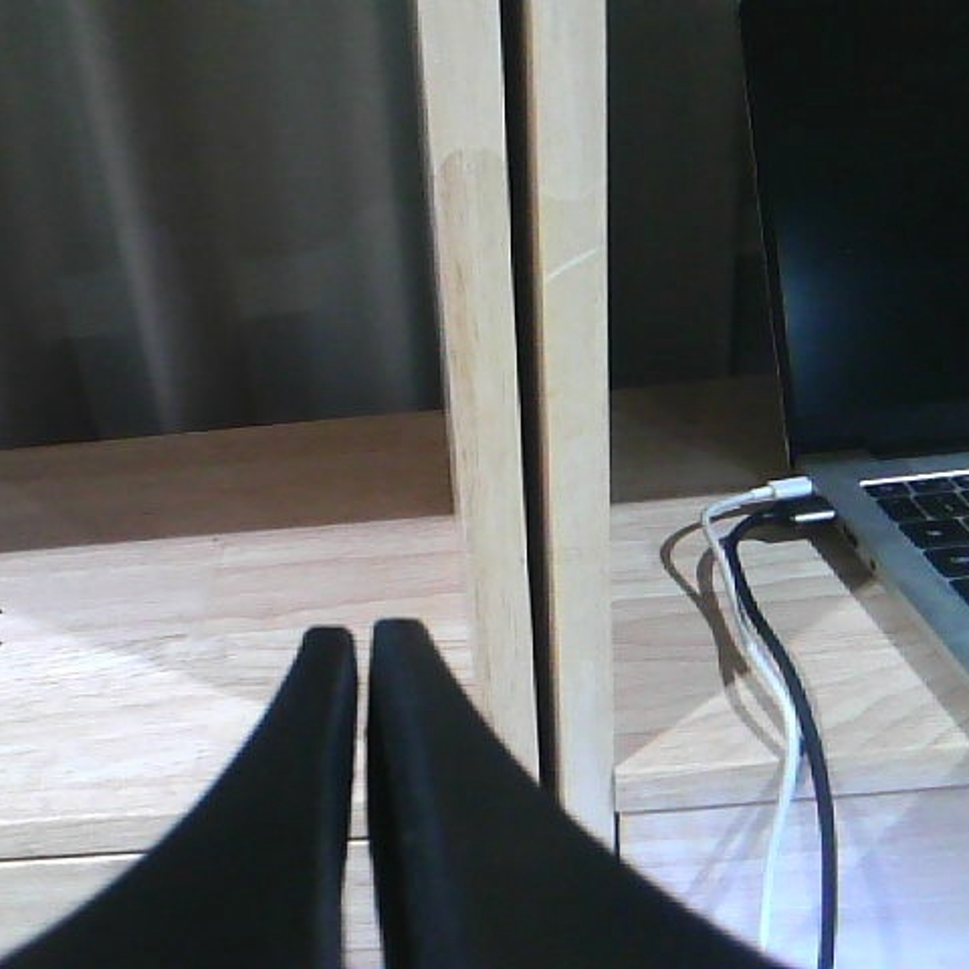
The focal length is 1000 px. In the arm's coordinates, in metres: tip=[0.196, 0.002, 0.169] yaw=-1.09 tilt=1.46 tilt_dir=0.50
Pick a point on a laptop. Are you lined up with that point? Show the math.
Laptop: pixel (891, 105)
Going straight down, the gripper lands at: (364, 692)
Gap right in the image ≈ 0.240 m
Gap up in the image ≈ 0.377 m
Image right, in the arm's axes = (cos(yaw), sin(yaw)) = (cos(-1.09), sin(-1.09)) = (0.462, -0.887)
Image up, in the arm's axes = (-sin(yaw), cos(yaw)) = (0.887, 0.462)
Move = gap right × image right + gap up × image up = 0.240 × (0.462, -0.887) + 0.377 × (0.887, 0.462) = (0.445, -0.039) m
New position = tip + move = (0.196, 0.002) + (0.445, -0.039) = (0.641, -0.037) m
Length of the move = √(0.445² + (-0.039)²) = 0.447 m
Lined up (within 0.02 m)? 0.447 ≥ 0.02, so no
